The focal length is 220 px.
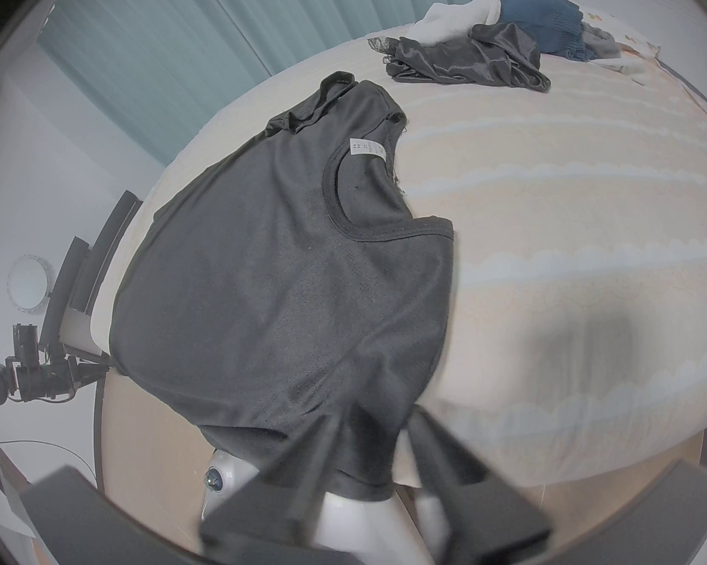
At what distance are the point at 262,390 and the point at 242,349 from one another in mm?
36

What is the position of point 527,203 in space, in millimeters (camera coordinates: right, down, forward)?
(111, -53, 114)

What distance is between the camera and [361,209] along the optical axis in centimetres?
15.9

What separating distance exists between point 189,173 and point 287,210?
0.57 m

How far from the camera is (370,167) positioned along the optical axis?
0.17m

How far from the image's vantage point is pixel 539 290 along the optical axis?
0.09 metres

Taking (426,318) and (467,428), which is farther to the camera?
(426,318)

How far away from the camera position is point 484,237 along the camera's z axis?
0.12 metres

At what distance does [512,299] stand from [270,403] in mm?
173

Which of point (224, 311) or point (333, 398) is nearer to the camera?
point (333, 398)

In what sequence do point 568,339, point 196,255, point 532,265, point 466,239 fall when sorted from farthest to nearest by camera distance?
point 196,255, point 466,239, point 532,265, point 568,339

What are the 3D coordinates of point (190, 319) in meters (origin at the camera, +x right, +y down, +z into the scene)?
(-0.168, 0.036, 0.196)

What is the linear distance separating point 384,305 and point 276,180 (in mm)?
196

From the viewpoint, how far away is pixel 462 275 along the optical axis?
4.48 inches

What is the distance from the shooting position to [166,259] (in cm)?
29.0

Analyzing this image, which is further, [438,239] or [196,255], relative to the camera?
[196,255]

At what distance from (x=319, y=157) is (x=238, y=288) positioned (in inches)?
6.07

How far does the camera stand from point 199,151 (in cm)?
62.2

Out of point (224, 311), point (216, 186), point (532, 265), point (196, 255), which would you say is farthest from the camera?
point (216, 186)

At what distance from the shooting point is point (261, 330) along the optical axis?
0.15 metres

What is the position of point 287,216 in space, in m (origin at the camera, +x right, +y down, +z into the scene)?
(-0.060, -0.059, 0.192)

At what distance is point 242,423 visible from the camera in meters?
0.15
